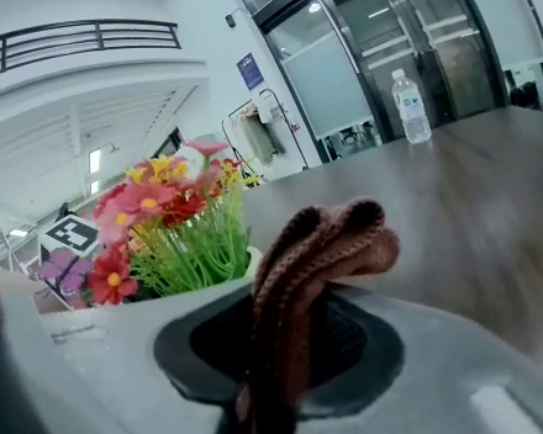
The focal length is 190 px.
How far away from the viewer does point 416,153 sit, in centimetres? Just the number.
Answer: 34.3
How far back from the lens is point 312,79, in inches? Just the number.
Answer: 79.8
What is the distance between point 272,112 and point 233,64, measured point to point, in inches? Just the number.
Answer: 37.4
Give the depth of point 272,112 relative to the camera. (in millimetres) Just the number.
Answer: 2188
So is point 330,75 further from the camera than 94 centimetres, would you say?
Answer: Yep
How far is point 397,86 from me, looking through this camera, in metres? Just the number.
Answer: 0.341
